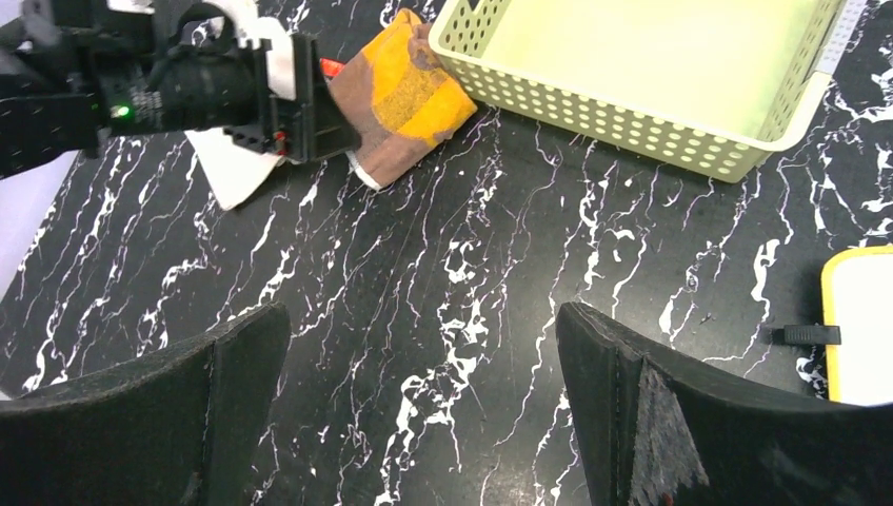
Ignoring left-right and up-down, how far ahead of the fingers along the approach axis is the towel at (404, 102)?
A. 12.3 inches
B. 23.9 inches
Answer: A
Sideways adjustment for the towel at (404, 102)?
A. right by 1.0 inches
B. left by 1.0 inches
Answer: B
